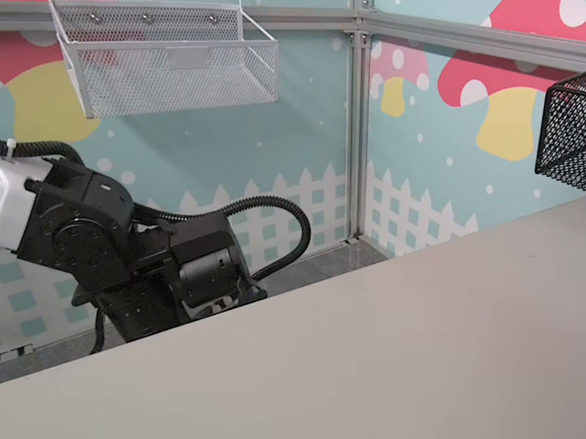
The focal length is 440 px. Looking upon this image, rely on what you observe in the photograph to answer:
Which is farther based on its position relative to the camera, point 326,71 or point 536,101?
point 326,71

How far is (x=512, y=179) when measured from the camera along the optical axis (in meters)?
0.641

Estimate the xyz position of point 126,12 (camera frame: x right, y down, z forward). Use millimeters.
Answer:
(-216, -263, 702)

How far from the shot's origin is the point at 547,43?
514 millimetres

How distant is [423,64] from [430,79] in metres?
0.029

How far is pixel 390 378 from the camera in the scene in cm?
16.5

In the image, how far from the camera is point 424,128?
79.9 centimetres

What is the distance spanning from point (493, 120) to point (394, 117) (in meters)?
0.243

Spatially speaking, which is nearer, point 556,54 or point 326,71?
point 556,54

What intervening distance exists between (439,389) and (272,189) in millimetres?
790

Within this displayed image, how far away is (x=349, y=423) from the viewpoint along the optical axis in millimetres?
149

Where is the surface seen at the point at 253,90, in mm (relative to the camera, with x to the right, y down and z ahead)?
(-47, -171, 685)

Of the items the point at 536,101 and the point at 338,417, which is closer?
the point at 338,417

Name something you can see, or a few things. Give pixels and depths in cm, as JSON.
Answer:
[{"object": "counter", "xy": [382, 370], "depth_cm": 17.0}]

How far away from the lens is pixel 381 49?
86.2 cm

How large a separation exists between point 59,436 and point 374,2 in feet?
2.822

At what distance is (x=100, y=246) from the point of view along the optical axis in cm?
37.6

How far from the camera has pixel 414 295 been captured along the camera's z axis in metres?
0.212
